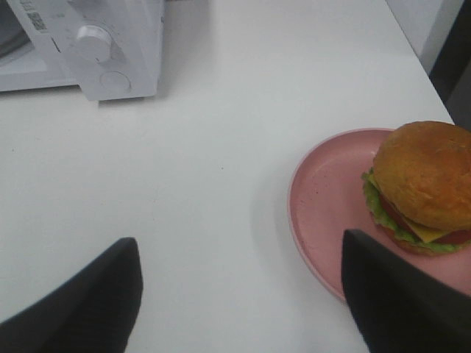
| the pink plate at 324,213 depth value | 0.383 m |
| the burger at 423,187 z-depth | 0.301 m |
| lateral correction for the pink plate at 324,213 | 0.097 m to the right |
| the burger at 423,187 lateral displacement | 0.156 m to the right |
